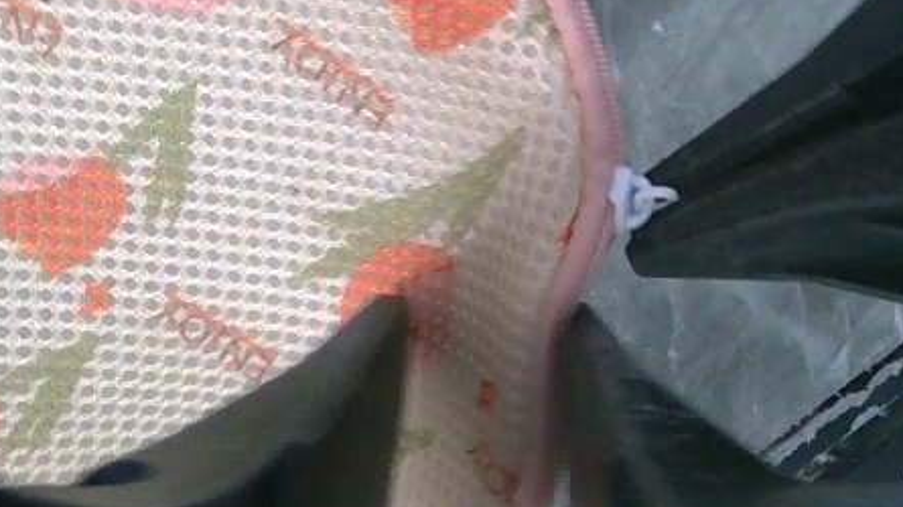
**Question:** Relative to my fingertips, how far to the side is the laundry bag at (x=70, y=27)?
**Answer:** The left-right offset of the laundry bag at (x=70, y=27) with respect to the end effector is 6.5 cm left.

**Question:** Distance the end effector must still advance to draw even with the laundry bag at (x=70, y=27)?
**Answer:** In the gripper's forward direction, the gap from the tips to the laundry bag at (x=70, y=27) measures 2.8 cm.

